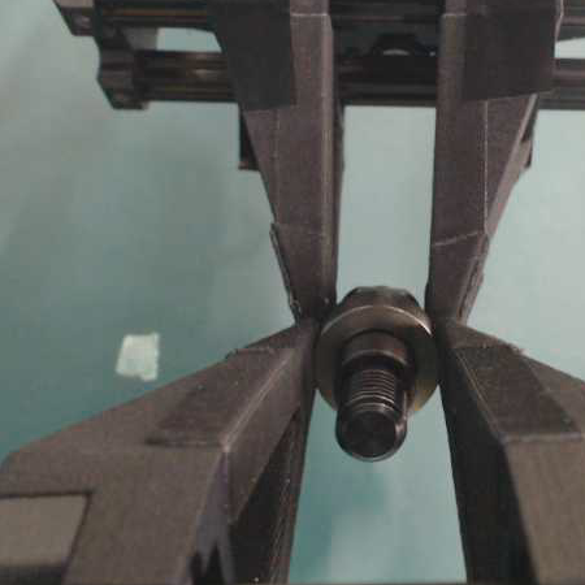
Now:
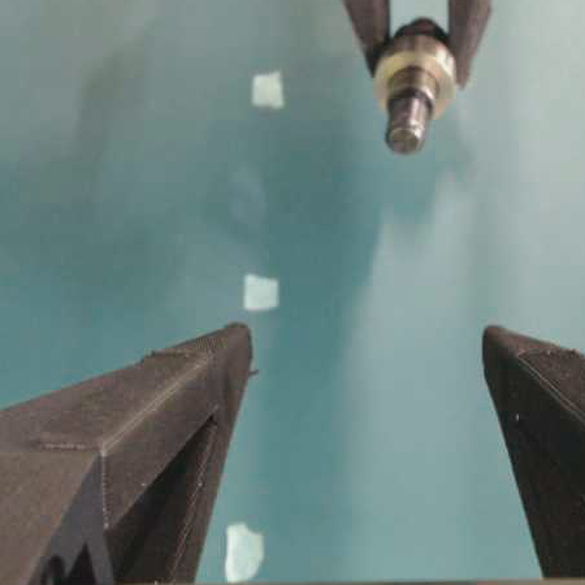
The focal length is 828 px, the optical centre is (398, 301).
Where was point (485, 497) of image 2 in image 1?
out of view
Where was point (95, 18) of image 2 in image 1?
out of view
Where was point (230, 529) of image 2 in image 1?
out of view
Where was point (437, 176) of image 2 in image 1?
[367, 486]
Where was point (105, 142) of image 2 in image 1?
out of view
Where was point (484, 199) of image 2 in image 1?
[431, 525]
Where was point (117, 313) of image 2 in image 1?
out of view
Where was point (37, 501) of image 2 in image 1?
on the gripper
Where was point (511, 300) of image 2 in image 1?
out of view
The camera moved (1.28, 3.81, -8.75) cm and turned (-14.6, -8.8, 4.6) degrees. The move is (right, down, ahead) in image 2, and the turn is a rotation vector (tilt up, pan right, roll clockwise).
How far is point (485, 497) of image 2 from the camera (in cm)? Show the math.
Same point in image 1: out of view, so can't triangulate
Estimated depth ≈ 26.2 cm
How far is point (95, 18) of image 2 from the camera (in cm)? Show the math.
Same point in image 1: out of view, so can't triangulate
Estimated depth ≈ 31.2 cm
